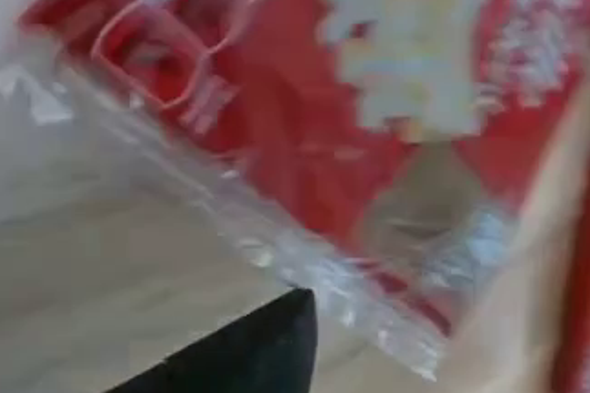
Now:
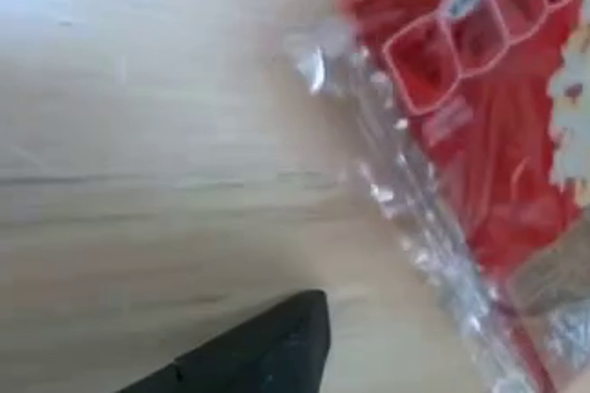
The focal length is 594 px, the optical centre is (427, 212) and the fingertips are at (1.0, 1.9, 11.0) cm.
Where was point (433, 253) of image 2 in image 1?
[256, 236]
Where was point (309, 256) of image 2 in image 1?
[91, 260]
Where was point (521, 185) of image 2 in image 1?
[329, 143]
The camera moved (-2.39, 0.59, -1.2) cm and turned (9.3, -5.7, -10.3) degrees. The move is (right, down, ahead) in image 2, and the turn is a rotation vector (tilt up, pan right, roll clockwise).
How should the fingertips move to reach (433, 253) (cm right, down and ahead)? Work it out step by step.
Same point in image 1: (256, 236)
Lens distortion: small
Without the rotation = (256, 236) rotated by (-9.3, 5.7, 10.3) degrees = (306, 306)
Disparity in x = 306 - 433 = -127 px
Pixels from centre = 306 - 427 = -121 px
Depth = (focal length · move right - pixels from centre · move ahead) / disparity = (594 · (-2.39) - (-121) · (-1.2)) / (-127) = (-1419.66 - 145.2) / (-127) = -1564.86 / (-127) = 12.3 cm
Right of the camera = (x - centre x) · depth / focal length = (433 - 427) · 12.3 / 594 = 0.1 cm
Down from the camera = (y - centre y) · depth / focal length = (253 - 212) · 12.3 / 594 = 0.8 cm
Offset = (right, down, depth) - fingertips = (0.1, 0.8, 12.3) - (1.0, 1.9, 11.0) = (-0.9, -1.1, 1.3) cm
If I closed now, would that point be between the fingertips? no
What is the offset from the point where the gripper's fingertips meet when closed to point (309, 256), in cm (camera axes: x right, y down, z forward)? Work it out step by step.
Same point in image 1: (91, 260)
Lens distortion: small
Without the rotation = (91, 260) rotated by (-9.3, 5.7, 10.3) degrees = (148, 299)
Disparity in x = 148 - 309 = -161 px
Pixels from centre = 148 - 427 = -279 px
Depth = (focal length · move right - pixels from centre · move ahead) / disparity = (594 · (-2.39) - (-279) · (-1.2)) / (-161) = (-1419.66 - 334.8) / (-161) = -1754.46 / (-161) = 10.9 cm
Right of the camera = (x - centre x) · depth / focal length = (309 - 427) · 10.9 / 594 = -2.2 cm
Down from the camera = (y - centre y) · depth / focal length = (256 - 212) · 10.9 / 594 = 0.8 cm
Offset = (right, down, depth) - fingertips = (-2.2, 0.8, 10.9) - (1.0, 1.9, 11.0) = (-3.2, -1.1, -0.1) cm
If I closed now, would that point be between the fingertips? maybe
